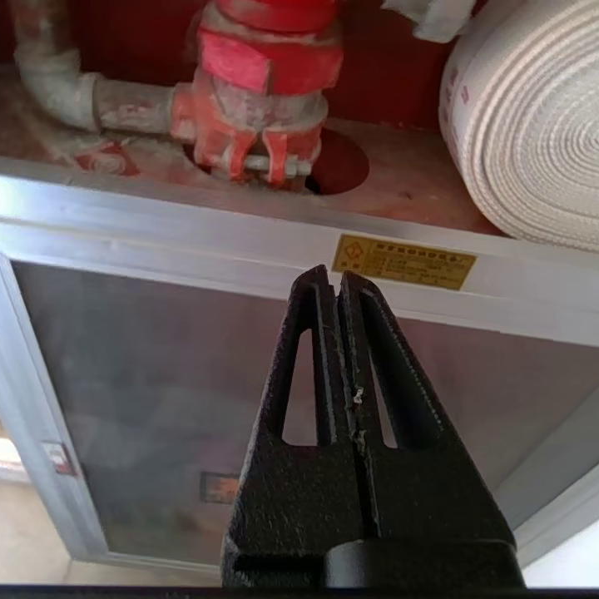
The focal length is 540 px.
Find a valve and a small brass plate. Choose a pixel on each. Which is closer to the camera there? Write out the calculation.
Valve: at (261, 76), depth: about 32.9 cm
Small brass plate: at (403, 260), depth: about 37.0 cm
Depths: 32.9 < 37.0
Closer to the camera: valve
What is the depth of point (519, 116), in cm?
32.9
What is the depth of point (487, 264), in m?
0.367
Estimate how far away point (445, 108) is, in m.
0.398
